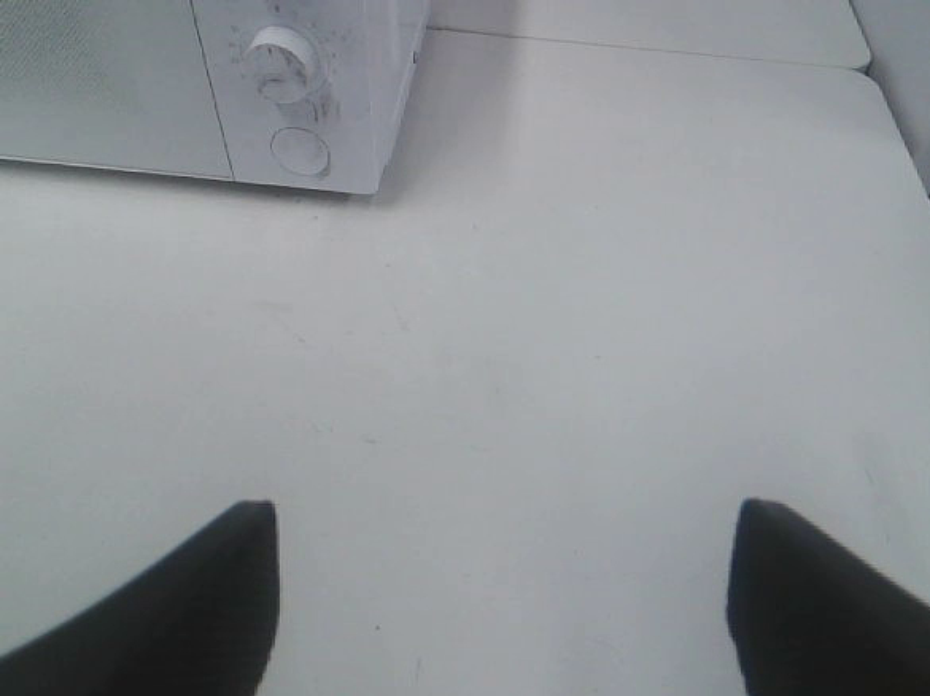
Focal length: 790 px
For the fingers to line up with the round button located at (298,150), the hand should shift 12.2 centimeters to the left.
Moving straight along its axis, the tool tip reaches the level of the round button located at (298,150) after 40.6 centimeters.
